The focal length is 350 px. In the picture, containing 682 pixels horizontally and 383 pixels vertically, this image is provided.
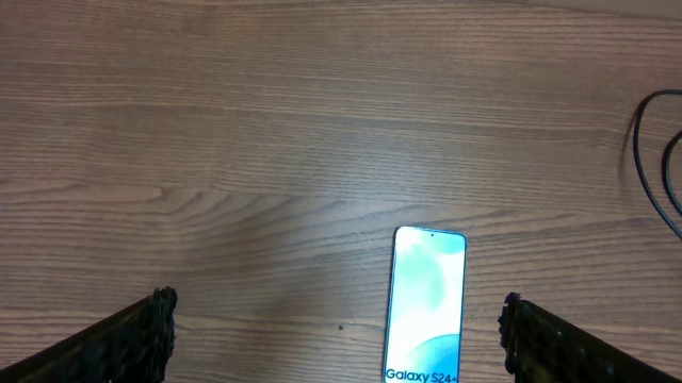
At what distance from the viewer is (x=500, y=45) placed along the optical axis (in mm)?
408

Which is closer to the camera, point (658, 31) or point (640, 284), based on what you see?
point (640, 284)

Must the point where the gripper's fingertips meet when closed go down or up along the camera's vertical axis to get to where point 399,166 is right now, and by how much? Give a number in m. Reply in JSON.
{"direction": "up", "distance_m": 0.062}

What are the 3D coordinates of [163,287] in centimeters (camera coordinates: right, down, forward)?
(-17.3, 9.2, 33.2)

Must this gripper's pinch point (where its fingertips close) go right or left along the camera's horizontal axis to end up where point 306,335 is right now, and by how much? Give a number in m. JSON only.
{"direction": "left", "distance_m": 0.034}

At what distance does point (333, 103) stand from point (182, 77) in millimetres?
163

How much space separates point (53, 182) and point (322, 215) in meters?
0.268

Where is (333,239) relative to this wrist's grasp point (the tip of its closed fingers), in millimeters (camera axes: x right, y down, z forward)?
(-8, 15, 260)

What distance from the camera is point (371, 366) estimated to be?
0.340 m

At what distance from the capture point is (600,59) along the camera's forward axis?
417mm

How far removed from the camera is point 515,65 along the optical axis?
0.406 m

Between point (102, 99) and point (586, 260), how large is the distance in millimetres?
545

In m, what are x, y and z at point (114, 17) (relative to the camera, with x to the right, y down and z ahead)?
(-0.246, -0.190, 0.371)

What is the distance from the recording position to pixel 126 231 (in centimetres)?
33.8

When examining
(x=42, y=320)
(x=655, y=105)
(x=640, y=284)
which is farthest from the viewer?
(x=655, y=105)

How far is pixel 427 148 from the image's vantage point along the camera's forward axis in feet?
1.247

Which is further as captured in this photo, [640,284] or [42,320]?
[640,284]

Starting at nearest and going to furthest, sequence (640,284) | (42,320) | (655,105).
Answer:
1. (42,320)
2. (640,284)
3. (655,105)

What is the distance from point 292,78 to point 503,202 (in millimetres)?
268

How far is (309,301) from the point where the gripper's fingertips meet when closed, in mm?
262

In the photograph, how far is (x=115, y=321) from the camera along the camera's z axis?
0.074 m

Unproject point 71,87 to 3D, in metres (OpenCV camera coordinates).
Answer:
(-0.280, -0.109, 0.355)

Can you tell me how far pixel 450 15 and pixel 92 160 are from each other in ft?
1.392

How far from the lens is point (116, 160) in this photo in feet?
1.142

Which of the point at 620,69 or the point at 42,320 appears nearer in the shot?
the point at 42,320

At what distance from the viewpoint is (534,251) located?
1.222ft

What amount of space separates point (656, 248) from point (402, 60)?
35.7 centimetres
